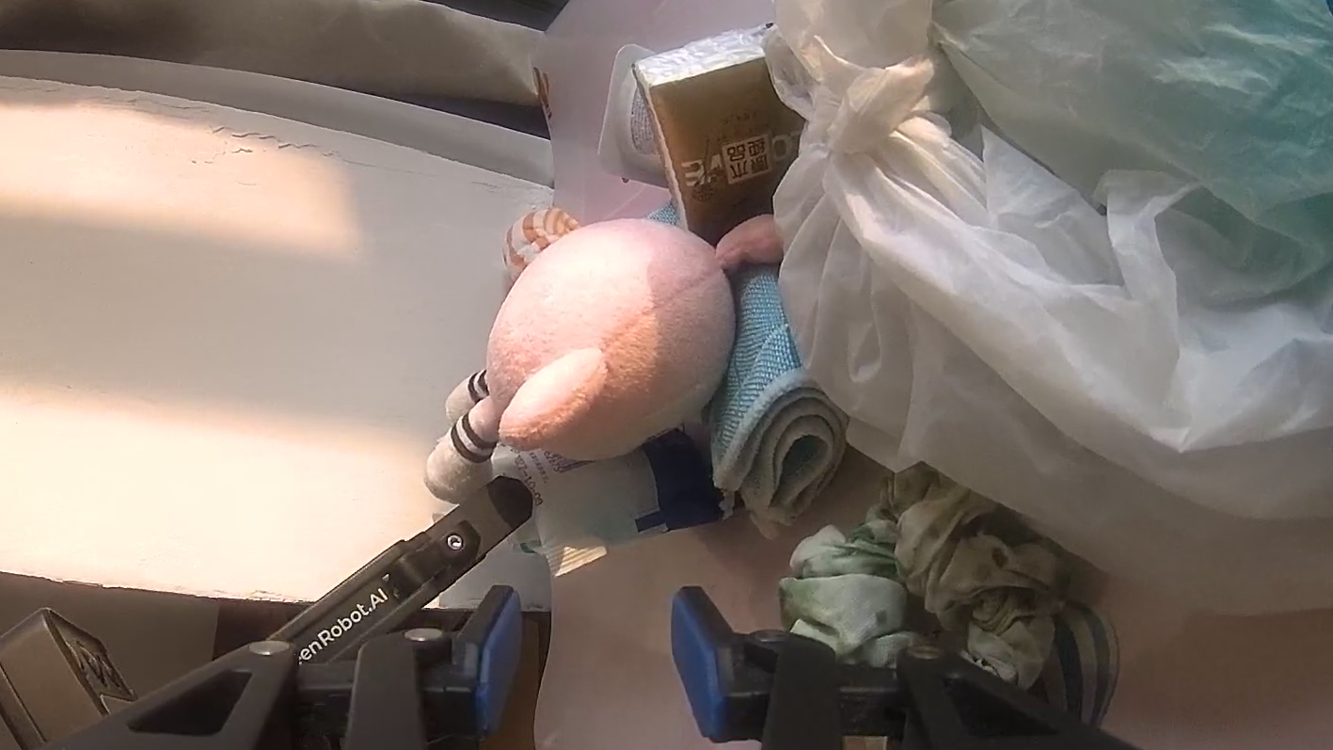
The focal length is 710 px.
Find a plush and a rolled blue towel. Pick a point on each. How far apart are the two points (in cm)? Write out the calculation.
Plush: pixel (619, 355), depth ≈ 20.9 cm
Rolled blue towel: pixel (769, 430), depth ≈ 21.3 cm
Offset across the image ≈ 5.2 cm
Depth offset = 21.3 - 20.9 = 0.4 cm
Total distance = √(offset across the image² + depth offset²) = √(5.2² + 0.4²) = 5.2 cm
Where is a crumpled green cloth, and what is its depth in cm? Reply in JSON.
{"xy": [911, 571], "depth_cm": 16.3}
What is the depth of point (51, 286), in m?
0.30
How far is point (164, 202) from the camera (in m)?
0.35
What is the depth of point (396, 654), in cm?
8.9
